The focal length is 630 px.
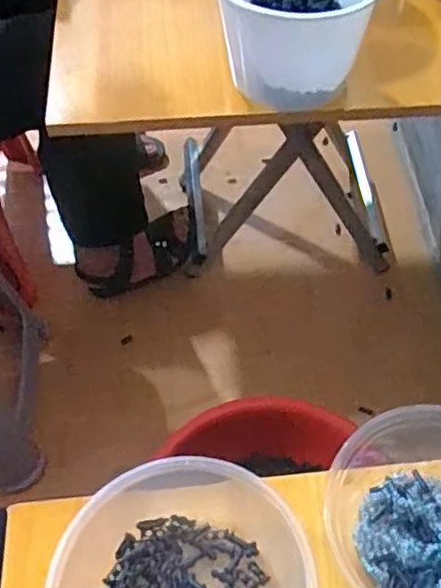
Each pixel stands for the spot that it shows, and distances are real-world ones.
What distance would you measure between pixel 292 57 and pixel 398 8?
30.5cm

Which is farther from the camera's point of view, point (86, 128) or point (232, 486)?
point (86, 128)

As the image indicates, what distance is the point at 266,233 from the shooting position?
1208 millimetres

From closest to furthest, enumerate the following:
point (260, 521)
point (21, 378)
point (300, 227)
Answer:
1. point (260, 521)
2. point (21, 378)
3. point (300, 227)

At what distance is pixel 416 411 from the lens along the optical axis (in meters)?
0.390

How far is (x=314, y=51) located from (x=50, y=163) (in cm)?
50.5

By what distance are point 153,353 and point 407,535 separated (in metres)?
0.746

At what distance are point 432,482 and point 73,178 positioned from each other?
75.8cm

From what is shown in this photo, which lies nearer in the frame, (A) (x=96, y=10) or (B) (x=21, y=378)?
(A) (x=96, y=10)

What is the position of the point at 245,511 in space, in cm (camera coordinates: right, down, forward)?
(1.7, 14.6, 41.6)

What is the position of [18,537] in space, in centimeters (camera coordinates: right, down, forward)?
(-13.3, 16.1, 41.8)

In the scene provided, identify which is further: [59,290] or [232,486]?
[59,290]

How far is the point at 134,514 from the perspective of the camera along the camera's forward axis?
40.7cm

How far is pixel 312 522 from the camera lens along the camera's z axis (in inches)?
16.12

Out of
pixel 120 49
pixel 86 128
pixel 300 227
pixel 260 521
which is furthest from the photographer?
pixel 300 227

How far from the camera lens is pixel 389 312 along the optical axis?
112.9cm

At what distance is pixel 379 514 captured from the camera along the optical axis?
15.78 inches

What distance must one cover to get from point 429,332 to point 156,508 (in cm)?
79.3

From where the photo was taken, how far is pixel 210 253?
46.27 inches

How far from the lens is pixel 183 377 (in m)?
1.070

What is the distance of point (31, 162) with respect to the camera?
1.381 metres

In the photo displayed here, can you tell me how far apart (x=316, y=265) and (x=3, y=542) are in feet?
2.831

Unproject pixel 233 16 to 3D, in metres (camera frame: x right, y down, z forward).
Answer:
(0.013, -0.252, 0.593)
